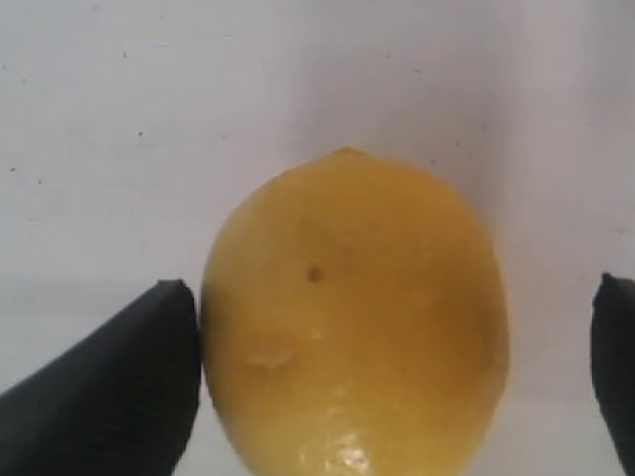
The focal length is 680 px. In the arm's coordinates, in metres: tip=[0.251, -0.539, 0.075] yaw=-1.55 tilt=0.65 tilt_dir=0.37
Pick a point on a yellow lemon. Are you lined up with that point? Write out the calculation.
Yellow lemon: at (355, 329)
Spot straight below the gripper: (396, 327)
Gap right in the image ≈ 0.000 m
Gap up in the image ≈ 0.000 m
Image right, in the arm's axes = (cos(yaw), sin(yaw)) = (cos(-1.55), sin(-1.55)) = (0.021, -1.000)
Image up, in the arm's axes = (-sin(yaw), cos(yaw)) = (1.000, 0.021)
Move = gap right * image right + gap up * image up = 0.000 * (0.021, -1.000) + 0.000 * (1.000, 0.021) = (0.000, 0.000) m
New position = tip + move = (0.251, -0.539) + (0.000, 0.000) = (0.251, -0.539) m
Length of the move = sqrt(0.000^2 + 0.000^2) = 0.000 m
Lined up (within 0.02 m)? 0.000 < 0.02, so yes
